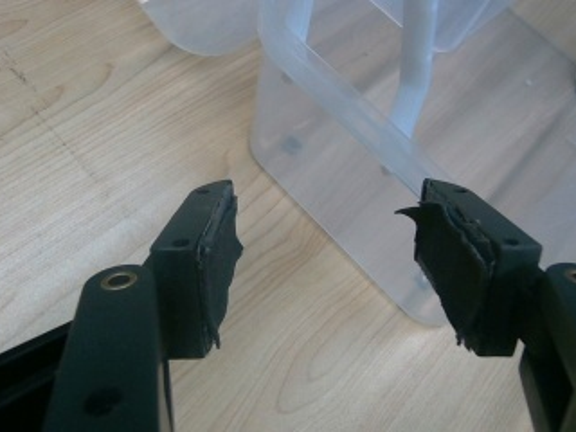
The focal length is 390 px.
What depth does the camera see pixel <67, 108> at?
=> 237 millimeters.
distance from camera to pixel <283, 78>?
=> 176 millimeters.
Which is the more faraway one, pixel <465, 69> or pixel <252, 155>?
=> Pixel <465, 69>.
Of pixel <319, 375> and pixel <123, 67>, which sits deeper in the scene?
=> Pixel <123, 67>.
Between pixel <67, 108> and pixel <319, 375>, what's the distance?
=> 212 millimeters.
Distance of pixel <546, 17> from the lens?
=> 372 millimeters.
